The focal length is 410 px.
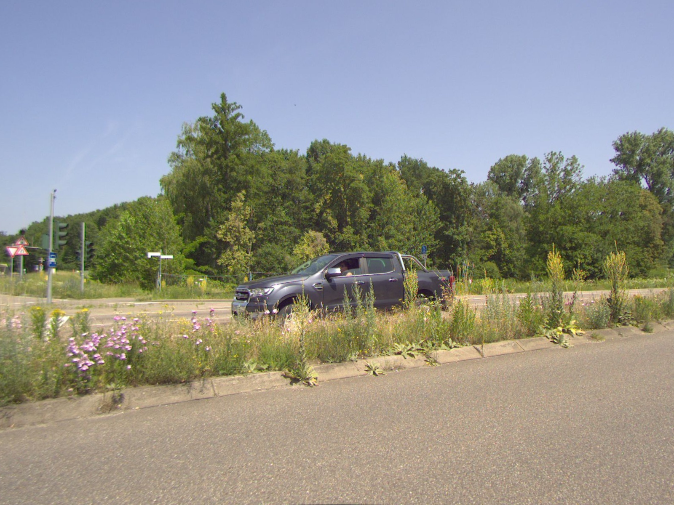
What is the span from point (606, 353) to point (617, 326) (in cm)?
241

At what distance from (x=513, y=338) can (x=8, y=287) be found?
689 cm

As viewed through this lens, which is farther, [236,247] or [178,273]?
[236,247]

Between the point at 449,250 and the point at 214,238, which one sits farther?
the point at 449,250

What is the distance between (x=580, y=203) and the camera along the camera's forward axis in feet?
177

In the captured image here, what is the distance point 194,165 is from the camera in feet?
175

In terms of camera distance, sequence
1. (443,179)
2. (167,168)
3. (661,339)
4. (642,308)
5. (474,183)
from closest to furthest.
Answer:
(661,339) → (642,308) → (167,168) → (443,179) → (474,183)

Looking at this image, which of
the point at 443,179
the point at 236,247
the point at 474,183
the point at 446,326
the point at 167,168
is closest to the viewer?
the point at 446,326

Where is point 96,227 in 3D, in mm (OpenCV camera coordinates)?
(-20151, -1985, 35013)

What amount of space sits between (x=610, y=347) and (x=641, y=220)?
69247 mm

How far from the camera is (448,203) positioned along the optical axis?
73.2m

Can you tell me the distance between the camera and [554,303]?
798cm

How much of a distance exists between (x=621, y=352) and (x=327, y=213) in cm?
5783

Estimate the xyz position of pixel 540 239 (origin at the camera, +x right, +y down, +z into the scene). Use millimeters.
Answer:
(27542, -1648, 55887)

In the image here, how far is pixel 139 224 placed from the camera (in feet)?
112

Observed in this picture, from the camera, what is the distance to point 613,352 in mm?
6601

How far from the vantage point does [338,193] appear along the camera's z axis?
57.1 metres

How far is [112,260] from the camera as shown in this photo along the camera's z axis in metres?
33.9

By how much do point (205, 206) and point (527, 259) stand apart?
45025mm

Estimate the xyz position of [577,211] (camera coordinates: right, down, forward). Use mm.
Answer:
(31118, -5117, 53418)

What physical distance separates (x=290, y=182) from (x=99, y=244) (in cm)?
3079

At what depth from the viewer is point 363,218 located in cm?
5622

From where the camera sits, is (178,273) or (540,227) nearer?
(178,273)
